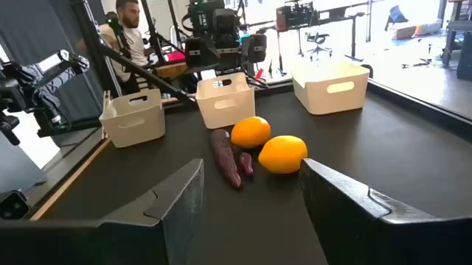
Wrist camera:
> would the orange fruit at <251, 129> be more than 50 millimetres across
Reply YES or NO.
YES.
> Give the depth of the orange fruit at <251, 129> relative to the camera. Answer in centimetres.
Approximately 43.9 centimetres.
